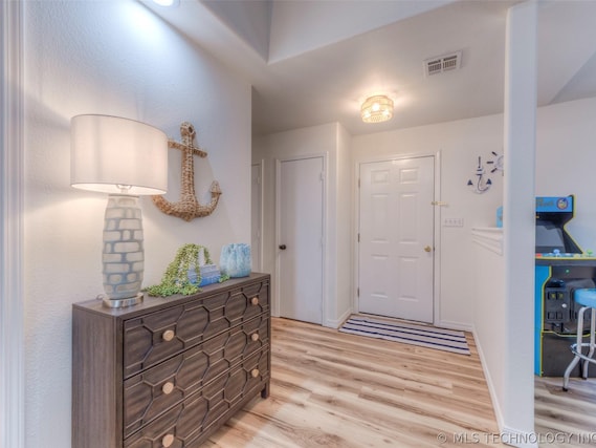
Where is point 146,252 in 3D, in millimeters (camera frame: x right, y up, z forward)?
(-824, -154, 1448)

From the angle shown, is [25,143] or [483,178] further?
[483,178]

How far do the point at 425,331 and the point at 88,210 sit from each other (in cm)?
311

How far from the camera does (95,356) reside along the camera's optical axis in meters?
1.05

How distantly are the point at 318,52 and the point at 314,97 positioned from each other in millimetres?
599

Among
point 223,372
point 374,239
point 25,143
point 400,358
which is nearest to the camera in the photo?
point 25,143

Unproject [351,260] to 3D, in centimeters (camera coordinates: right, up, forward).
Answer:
(71, -48, 344)

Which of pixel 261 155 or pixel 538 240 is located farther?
pixel 261 155

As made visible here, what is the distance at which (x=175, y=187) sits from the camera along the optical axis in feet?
5.24

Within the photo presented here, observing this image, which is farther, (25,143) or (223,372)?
(223,372)

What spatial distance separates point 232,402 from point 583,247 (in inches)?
126

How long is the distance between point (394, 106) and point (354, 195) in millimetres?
1217

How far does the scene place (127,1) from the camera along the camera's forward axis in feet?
4.52

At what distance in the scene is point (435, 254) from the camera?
2.99m

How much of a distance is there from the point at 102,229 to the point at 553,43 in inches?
112

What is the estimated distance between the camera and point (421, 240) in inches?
120

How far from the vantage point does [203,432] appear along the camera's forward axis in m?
1.32

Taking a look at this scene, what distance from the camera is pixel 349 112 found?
106 inches

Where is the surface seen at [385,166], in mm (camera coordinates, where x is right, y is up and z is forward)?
(1109, 721, 3262)

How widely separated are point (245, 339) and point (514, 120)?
1930 mm

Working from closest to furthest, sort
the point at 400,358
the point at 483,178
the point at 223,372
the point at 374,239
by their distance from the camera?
1. the point at 223,372
2. the point at 400,358
3. the point at 483,178
4. the point at 374,239

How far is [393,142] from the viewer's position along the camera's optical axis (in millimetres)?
3227

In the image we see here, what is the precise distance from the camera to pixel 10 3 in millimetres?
1022
